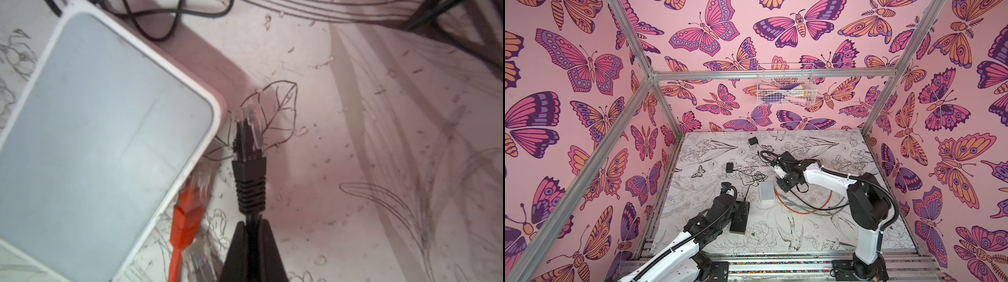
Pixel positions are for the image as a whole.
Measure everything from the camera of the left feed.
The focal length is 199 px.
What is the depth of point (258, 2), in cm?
9.3
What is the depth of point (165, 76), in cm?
7.6
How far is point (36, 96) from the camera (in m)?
0.08
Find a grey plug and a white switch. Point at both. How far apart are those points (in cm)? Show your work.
Grey plug: pixel (201, 268), depth: about 10.8 cm
White switch: pixel (96, 146), depth: about 8.0 cm
Difference in the image plane: about 7.5 cm
Depth difference = 10.8 - 8.0 = 2.8 cm
Straight-line distance = sqrt(difference in the image plane^2 + depth difference^2) = sqrt(7.5^2 + 2.8^2) = 8.0 cm
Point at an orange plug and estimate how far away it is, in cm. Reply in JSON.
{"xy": [189, 216], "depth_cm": 9.5}
